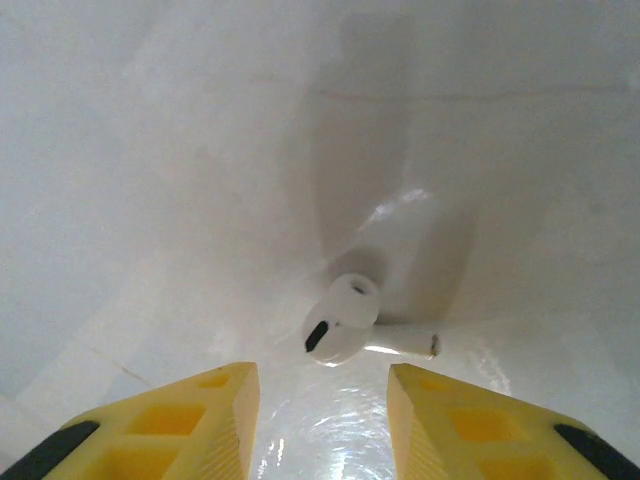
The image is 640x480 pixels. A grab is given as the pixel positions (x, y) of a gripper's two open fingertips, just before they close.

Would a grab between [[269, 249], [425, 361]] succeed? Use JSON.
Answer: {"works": true}

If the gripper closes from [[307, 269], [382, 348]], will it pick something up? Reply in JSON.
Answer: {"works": true}

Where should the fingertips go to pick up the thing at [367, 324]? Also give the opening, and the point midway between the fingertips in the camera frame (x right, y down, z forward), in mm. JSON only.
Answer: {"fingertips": [[268, 287], [423, 334]], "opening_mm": 39, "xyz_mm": [7, 18, 95]}

